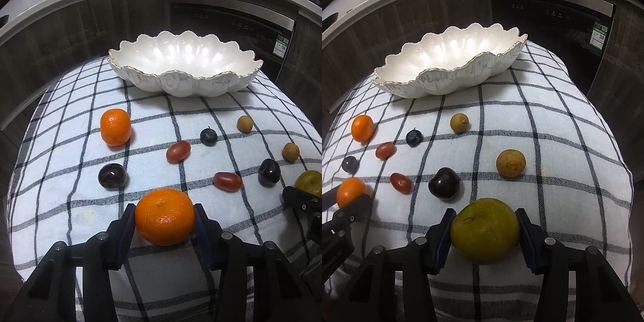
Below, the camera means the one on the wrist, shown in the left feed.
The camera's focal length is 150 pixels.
Give me the depth of the bowl seen at x=186, y=64.
A: 13.5 cm
B: 29.2 cm
B: 29.2 cm
Is pixel x=157, y=266 or pixel x=236, y=59 the nearer one?
A: pixel x=236, y=59
B: pixel x=157, y=266
B: pixel x=157, y=266
What distance separates pixel x=234, y=171 from the camera?
A: 15.5 cm
B: 7.2 cm
C: 33.4 cm
D: 3.3 cm
A: 15.5 cm
How far away does pixel x=91, y=93 sit from the point where this was shot?
A: 12.6 cm
B: 25.5 cm
B: 25.5 cm
Quick one: pixel x=144, y=51 or pixel x=92, y=98, which is farther out from the camera?
A: pixel x=144, y=51
B: pixel x=92, y=98
A: pixel x=144, y=51
Please verify whether the lens is less than 20 cm from pixel x=188, y=244.
A: Yes
B: No
A: Yes
Please give distance of pixel x=236, y=59 from pixel x=234, y=171.
A: 38.1 cm
B: 75.7 cm
C: 53.7 cm
D: 27.0 cm
D: 27.0 cm
